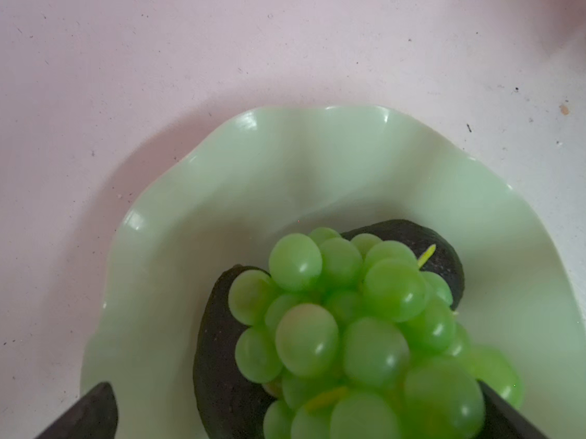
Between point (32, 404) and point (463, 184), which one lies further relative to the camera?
point (32, 404)

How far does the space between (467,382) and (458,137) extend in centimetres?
20.3

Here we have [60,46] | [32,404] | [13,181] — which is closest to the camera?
[32,404]

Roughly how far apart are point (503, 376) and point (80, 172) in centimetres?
25.2

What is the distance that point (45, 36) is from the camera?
0.25 m

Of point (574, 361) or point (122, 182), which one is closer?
point (574, 361)

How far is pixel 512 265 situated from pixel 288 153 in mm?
122

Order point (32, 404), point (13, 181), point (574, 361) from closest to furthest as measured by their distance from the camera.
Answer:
point (574, 361)
point (32, 404)
point (13, 181)

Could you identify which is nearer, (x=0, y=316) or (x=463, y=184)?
(x=463, y=184)

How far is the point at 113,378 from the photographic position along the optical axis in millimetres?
164

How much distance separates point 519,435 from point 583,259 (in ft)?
0.70

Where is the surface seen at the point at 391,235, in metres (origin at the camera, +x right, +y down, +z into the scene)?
(0.051, 0.008, 0.187)

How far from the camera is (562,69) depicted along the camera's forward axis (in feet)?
0.86

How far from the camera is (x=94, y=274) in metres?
0.22

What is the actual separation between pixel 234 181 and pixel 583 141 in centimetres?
24.6

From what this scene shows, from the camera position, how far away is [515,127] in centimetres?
25.2

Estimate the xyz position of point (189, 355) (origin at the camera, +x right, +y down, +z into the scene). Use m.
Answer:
(-0.057, 0.070, 0.194)

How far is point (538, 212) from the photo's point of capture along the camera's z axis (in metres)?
0.24

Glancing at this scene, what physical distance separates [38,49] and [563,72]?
0.39 meters

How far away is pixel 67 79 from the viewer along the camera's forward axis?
0.25 metres

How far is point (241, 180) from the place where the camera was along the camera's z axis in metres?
0.20

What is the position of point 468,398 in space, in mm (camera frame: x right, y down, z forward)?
(39, 37, 81)

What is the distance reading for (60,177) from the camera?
9.11 inches
